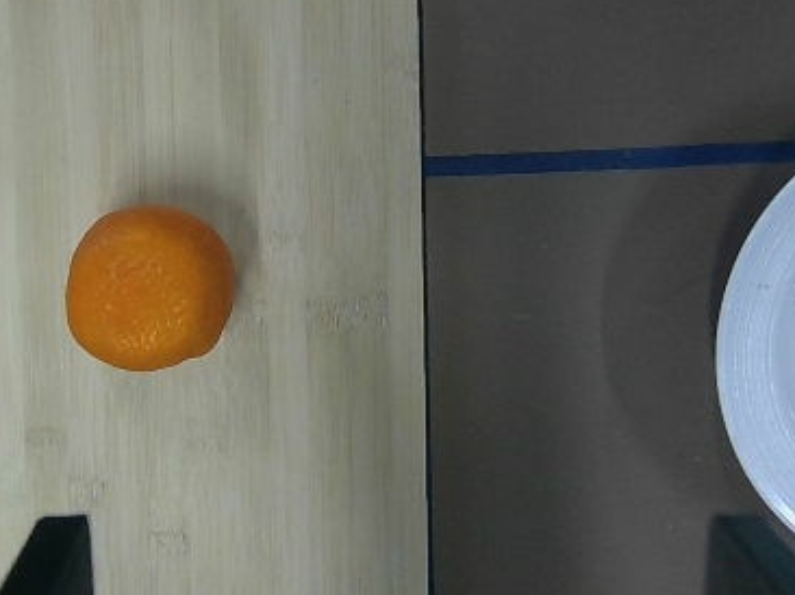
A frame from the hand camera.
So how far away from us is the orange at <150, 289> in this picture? Depth: 41.2 centimeters.
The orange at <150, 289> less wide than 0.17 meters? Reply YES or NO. YES.
